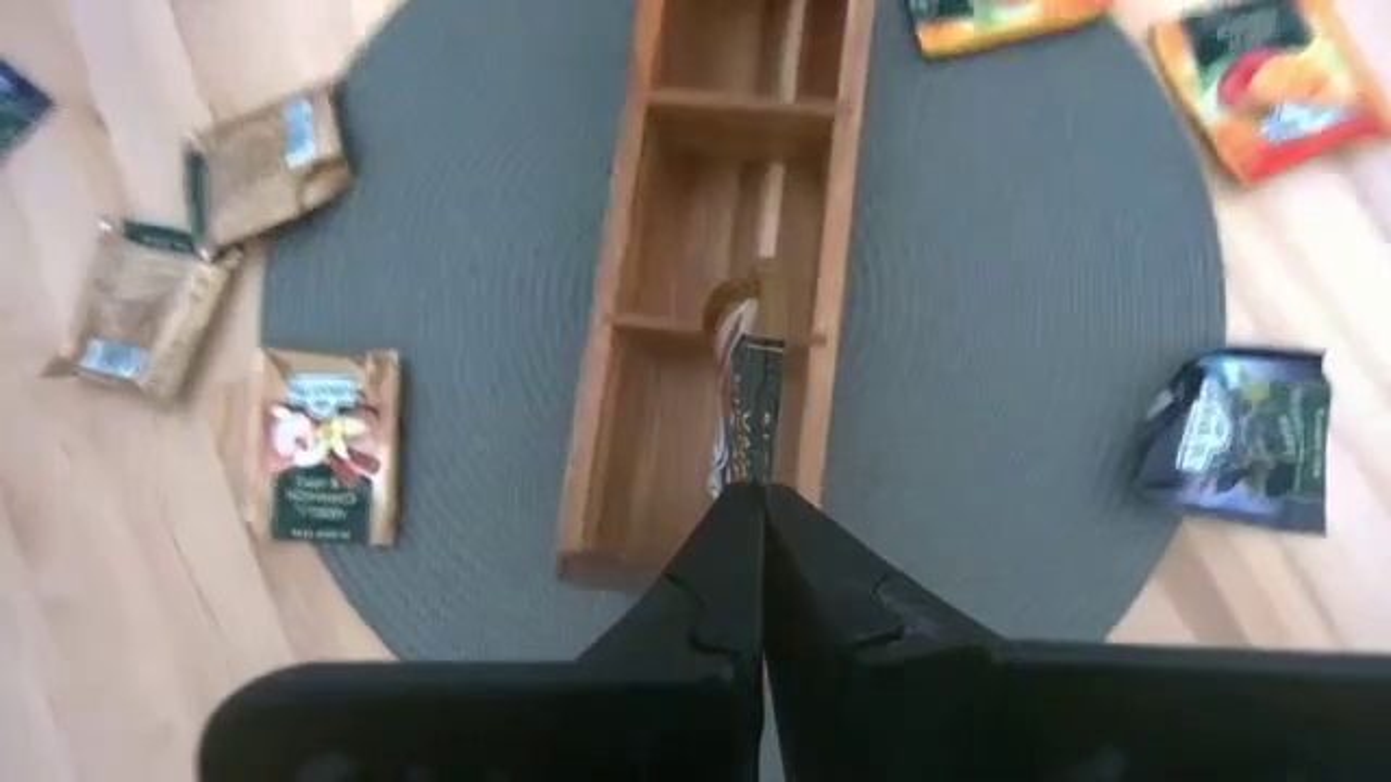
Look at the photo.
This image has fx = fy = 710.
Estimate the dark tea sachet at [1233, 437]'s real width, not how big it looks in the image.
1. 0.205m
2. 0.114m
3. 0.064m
3. 0.064m
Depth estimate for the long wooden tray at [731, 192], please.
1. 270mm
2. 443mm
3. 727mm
1. 270mm
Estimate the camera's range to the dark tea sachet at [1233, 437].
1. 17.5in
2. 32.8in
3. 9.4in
3. 9.4in
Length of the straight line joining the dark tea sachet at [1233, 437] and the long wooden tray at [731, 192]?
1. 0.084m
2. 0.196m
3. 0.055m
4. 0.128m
2. 0.196m
